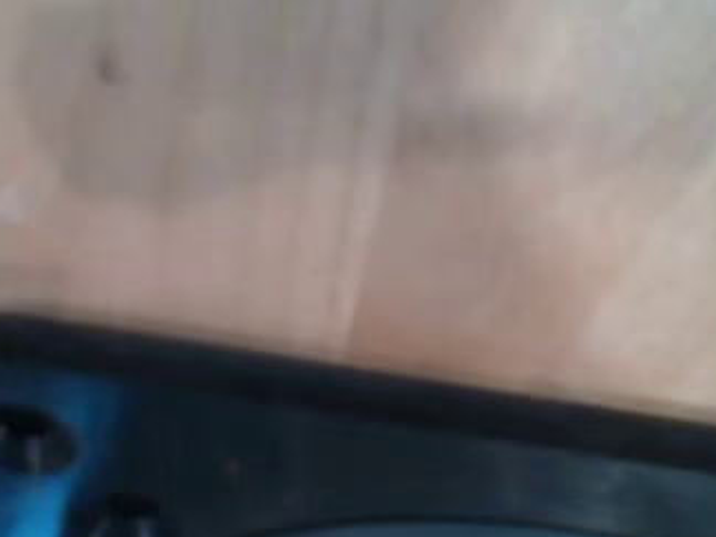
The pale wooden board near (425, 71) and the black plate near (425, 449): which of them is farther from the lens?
the black plate
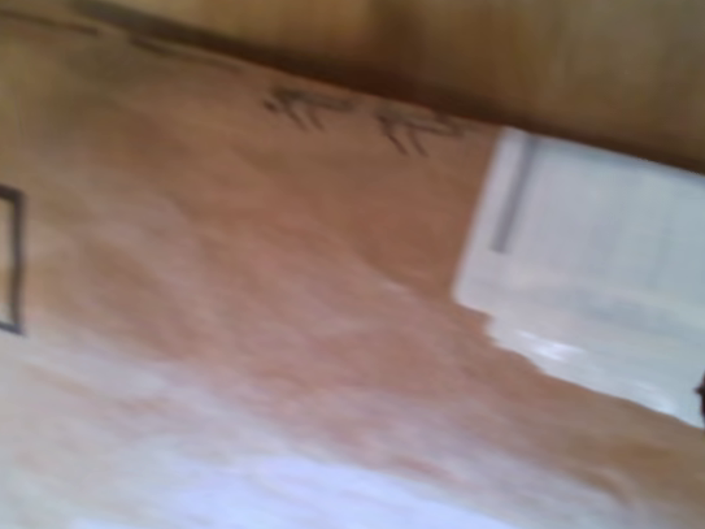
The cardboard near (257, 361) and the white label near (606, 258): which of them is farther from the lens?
the cardboard
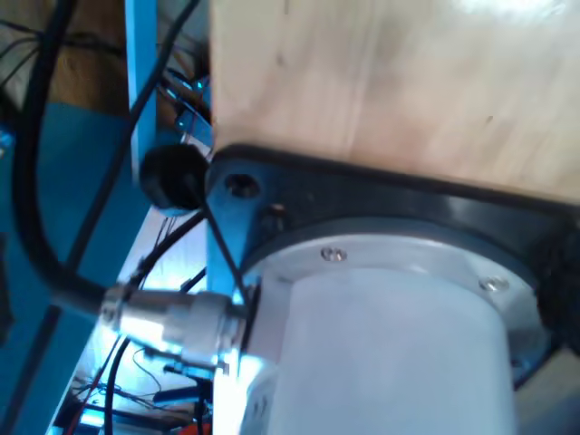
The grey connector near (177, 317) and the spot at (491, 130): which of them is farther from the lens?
the grey connector near (177, 317)
